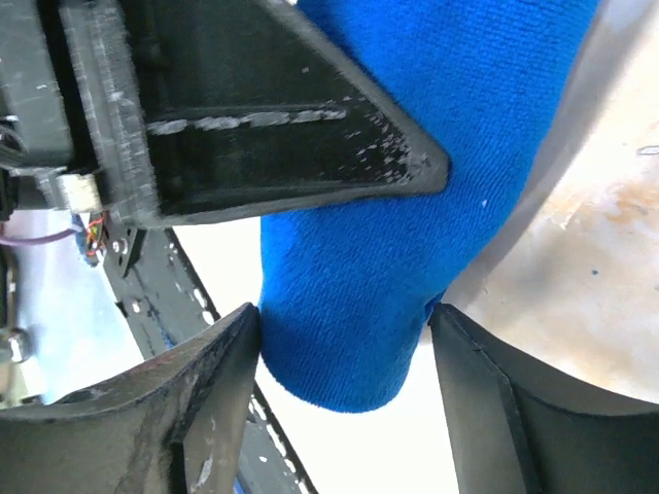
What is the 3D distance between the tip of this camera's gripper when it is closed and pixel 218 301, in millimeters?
160

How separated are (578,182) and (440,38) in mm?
58

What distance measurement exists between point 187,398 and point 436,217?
7.8 cm

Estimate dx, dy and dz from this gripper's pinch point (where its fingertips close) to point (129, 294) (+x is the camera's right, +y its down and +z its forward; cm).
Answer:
(-17.3, 1.9, 23.4)

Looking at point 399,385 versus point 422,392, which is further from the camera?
point 422,392

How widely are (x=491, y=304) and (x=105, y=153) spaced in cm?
12.2

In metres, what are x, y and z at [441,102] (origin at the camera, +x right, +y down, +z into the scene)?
(0.030, -0.038, 0.117)

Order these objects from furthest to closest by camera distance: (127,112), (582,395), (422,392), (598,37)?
1. (422,392)
2. (598,37)
3. (127,112)
4. (582,395)

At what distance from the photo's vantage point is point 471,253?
13.0 centimetres

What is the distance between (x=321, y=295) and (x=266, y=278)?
0.80 inches

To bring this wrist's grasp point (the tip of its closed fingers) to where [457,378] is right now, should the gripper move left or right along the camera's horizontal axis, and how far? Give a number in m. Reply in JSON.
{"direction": "right", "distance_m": 0.027}

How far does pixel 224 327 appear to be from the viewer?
0.118 metres

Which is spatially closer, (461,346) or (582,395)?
(582,395)

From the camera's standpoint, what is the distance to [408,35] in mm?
114

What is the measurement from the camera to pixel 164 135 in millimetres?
105

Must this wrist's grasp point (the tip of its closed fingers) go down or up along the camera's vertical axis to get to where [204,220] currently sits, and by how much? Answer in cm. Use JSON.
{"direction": "up", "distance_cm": 2.8}

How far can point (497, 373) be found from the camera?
0.280ft

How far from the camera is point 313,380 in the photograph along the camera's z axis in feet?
0.434

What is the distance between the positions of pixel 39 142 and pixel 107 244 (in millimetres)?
327

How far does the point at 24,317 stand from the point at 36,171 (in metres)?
0.753

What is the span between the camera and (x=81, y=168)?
10.3cm

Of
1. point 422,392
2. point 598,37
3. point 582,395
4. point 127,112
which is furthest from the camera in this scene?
point 422,392

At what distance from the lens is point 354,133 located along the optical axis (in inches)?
4.47

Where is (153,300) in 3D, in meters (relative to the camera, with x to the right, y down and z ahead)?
(-0.135, 0.041, 0.354)

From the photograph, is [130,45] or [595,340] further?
[595,340]

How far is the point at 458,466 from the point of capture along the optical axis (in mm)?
114

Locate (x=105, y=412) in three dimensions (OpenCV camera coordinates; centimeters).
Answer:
(-3.1, 2.3, 6.4)
